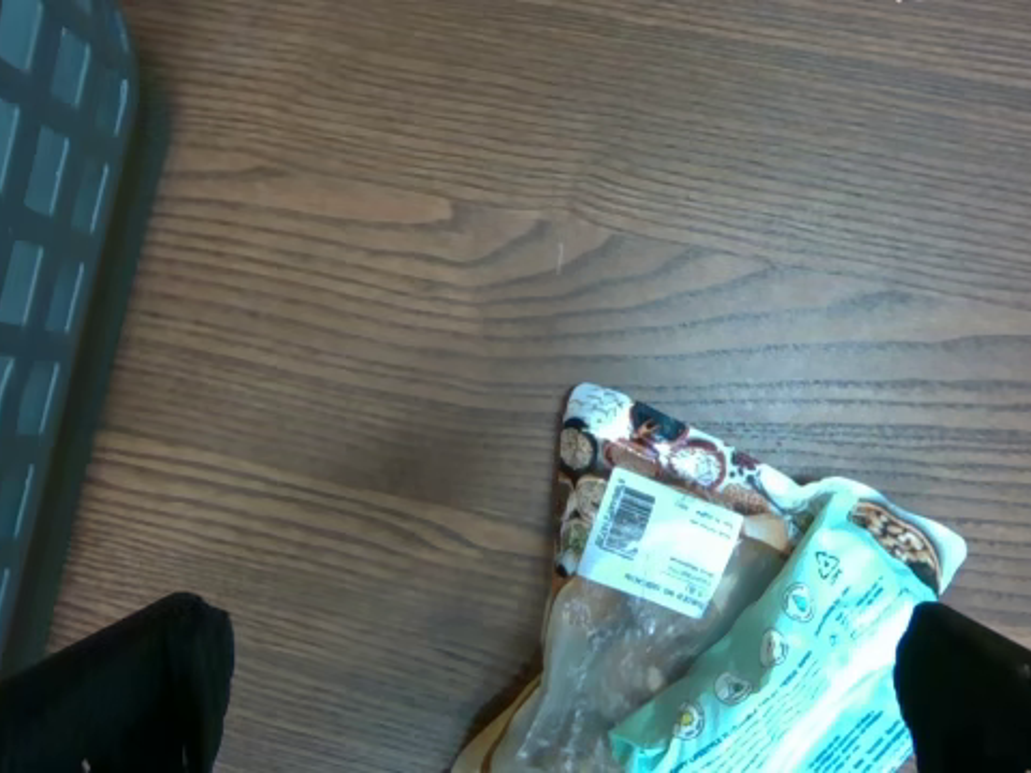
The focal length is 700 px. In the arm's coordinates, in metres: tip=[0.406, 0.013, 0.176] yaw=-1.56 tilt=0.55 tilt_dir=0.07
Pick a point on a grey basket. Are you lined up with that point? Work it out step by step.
Grey basket: pixel (1, 76)
Going straight down, the gripper lands at: (570, 524)
Gap right in the image ≈ -0.156 m
Gap up in the image ≈ 0.127 m
Image right, in the arm's axes = (cos(yaw), sin(yaw)) = (cos(-1.56), sin(-1.56)) = (0.011, -1.000)
Image up, in the arm's axes = (-sin(yaw), cos(yaw)) = (1.000, 0.011)
Move = gap right × image right + gap up × image up = -0.156 × (0.011, -1.000) + 0.127 × (1.000, 0.011) = (0.125, 0.157) m
New position = tip + move = (0.406, 0.013) + (0.125, 0.157) = (0.531, 0.170) m
Distance to move = √(0.125² + 0.157²) = 0.201 m
Lined up (within 0.02 m)? 0.201 ≥ 0.02, so no
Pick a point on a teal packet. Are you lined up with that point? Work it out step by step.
Teal packet: pixel (782, 705)
Going straight down, the gripper lands at: (570, 524)
Gap right in the image ≈ 0.068 m
Gap up in the image ≈ -0.055 m
Image right, in the arm's axes = (cos(yaw), sin(yaw)) = (cos(-1.56), sin(-1.56)) = (0.011, -1.000)
Image up, in the arm's axes = (-sin(yaw), cos(yaw)) = (1.000, 0.011)
Move = gap right × image right + gap up × image up = 0.068 × (0.011, -1.000) + (-0.055) × (1.000, 0.011) = (-0.054, -0.069) m
New position = tip + move = (0.406, 0.013) + (-0.054, -0.069) = (0.352, -0.056) m
Distance to move = √((-0.054)² + (-0.069)²) = 0.088 m
Lined up (within 0.02 m)? 0.088 ≥ 0.02, so no
